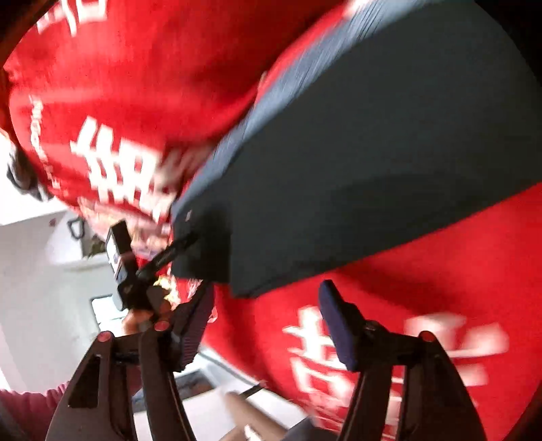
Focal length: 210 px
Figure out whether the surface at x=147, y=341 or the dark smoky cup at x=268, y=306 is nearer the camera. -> I can't find the dark smoky cup in this picture.
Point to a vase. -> I can't answer that: there isn't a vase in the photo.
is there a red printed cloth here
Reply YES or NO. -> YES
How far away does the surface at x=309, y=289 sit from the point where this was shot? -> 18.8 cm
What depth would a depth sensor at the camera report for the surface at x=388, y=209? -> 11.7 cm
